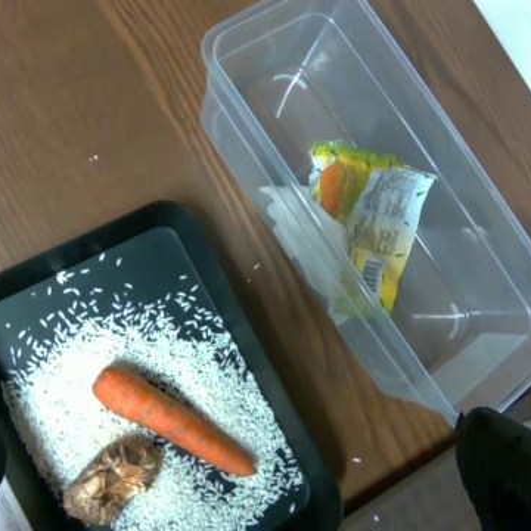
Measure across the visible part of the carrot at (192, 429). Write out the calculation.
Physical span ≈ 12.7 cm
Edges: (98, 379), (249, 459)
Span in the image = √((249 - 98)² + (459 - 379)²) = 171 px
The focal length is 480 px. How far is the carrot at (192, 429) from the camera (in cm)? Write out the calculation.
Distance = focal length · physical span / span in the image = 480 · 12.7 / 171 = 35.6 cm
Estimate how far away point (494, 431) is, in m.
0.08
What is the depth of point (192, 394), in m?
0.37
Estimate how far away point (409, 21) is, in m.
0.47
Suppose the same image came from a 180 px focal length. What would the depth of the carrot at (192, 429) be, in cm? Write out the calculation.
Distance = focal length · physical span / span in the image = 180 · 12.7 / 171 = 13.4 cm
